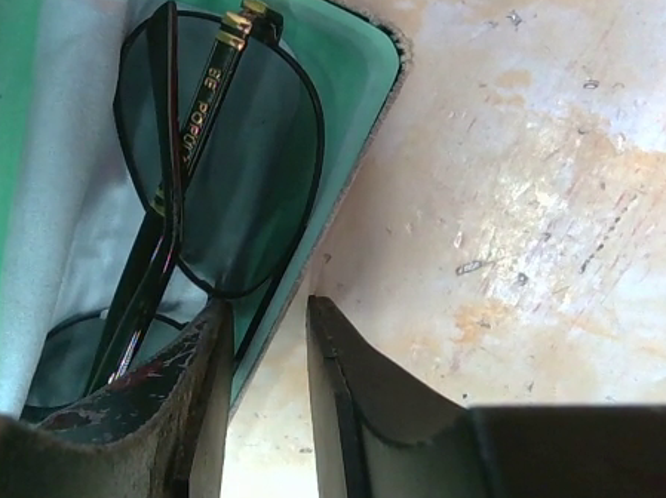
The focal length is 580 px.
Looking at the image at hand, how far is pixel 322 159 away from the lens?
127 millimetres

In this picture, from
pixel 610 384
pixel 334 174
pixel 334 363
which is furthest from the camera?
pixel 610 384

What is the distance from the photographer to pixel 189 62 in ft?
0.388

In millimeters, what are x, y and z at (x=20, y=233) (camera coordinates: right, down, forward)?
(-64, -3, 114)

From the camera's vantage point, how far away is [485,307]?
0.149 m

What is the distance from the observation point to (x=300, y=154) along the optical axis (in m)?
0.127

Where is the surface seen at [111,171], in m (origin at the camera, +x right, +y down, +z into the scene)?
(-0.050, -0.018, 0.127)

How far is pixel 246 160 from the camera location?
12.9cm

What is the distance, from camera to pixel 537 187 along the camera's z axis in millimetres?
138

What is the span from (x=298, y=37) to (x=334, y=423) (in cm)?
7.6

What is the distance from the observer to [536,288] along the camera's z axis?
146 millimetres

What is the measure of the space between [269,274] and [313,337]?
19 mm

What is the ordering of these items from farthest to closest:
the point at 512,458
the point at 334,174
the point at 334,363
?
the point at 334,174
the point at 334,363
the point at 512,458

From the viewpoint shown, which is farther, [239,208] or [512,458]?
[239,208]

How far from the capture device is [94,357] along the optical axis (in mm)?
142

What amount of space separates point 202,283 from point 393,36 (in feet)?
0.240

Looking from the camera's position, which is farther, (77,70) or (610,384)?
(610,384)

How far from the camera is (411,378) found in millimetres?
95

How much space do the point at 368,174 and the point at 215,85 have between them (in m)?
0.045

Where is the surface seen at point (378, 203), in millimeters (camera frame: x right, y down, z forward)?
(11, -11, 142)

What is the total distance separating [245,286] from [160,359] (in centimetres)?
4.3

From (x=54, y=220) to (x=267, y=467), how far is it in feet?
0.325

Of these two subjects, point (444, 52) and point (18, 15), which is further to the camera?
point (444, 52)
